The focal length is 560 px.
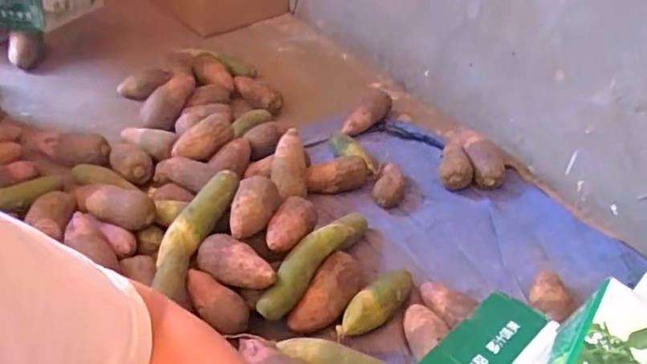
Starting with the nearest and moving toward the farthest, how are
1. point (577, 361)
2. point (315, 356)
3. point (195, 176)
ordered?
point (577, 361) → point (315, 356) → point (195, 176)

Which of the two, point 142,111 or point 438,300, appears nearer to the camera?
point 438,300

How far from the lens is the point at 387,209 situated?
1160mm

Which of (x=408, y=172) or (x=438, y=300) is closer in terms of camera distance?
(x=438, y=300)

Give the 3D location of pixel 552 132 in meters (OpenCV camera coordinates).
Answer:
(0.492, -0.106, 1.202)

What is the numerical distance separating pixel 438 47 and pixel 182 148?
696 mm

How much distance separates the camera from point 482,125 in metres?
1.325

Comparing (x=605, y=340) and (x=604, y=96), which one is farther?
(x=604, y=96)

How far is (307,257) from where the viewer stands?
3.037 ft

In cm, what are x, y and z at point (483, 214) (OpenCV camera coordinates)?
(33.6, 6.8, 117.5)

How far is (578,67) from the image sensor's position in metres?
1.137

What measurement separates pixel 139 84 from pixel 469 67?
77.5cm

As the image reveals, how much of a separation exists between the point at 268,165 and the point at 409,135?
40.7cm

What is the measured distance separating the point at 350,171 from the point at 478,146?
0.295m

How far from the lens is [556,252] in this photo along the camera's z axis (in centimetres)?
105.7

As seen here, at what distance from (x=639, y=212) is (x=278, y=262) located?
0.709 meters

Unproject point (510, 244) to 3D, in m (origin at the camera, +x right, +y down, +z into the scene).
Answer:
(0.360, 0.121, 1.076)

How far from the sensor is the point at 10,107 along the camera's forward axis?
4.178 ft

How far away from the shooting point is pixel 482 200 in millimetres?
1211

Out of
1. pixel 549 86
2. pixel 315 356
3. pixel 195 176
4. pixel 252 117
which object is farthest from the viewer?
pixel 252 117

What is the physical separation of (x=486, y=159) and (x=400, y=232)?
10.84 inches

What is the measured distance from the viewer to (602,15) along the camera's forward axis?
1.079 m

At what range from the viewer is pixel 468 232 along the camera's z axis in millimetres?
1123
